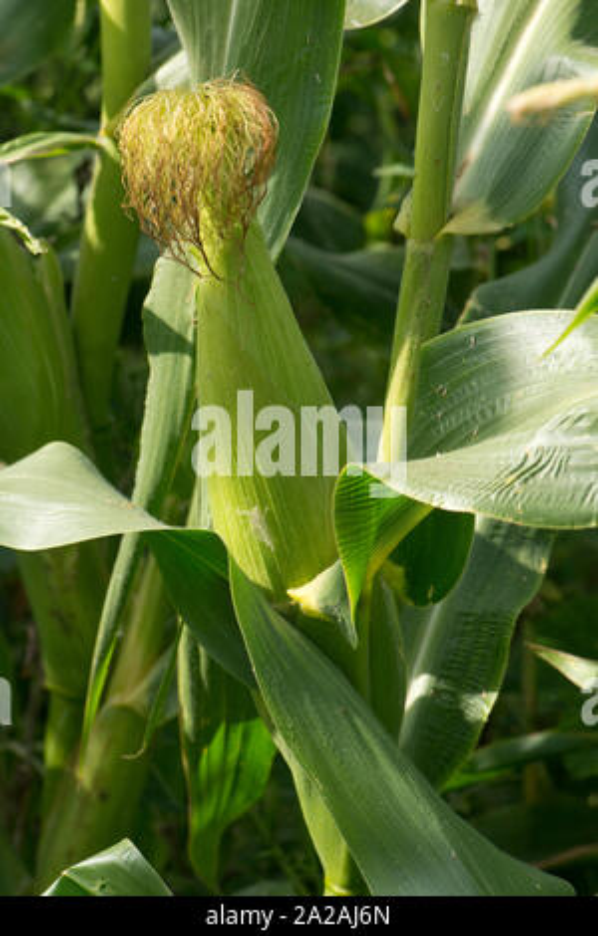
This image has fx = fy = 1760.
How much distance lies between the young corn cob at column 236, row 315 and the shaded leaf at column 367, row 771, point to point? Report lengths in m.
From the young corn cob at column 236, row 315 to the shaded leaf at column 367, row 771 it is 0.247 meters.
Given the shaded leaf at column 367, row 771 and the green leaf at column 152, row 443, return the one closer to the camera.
The nearer to the camera, of the shaded leaf at column 367, row 771 and the green leaf at column 152, row 443, is the shaded leaf.
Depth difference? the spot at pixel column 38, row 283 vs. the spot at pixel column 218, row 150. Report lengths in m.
The additional distance from the camera to the spot at pixel column 38, row 283, beyond the spot at pixel column 218, row 150, is 0.280 meters.
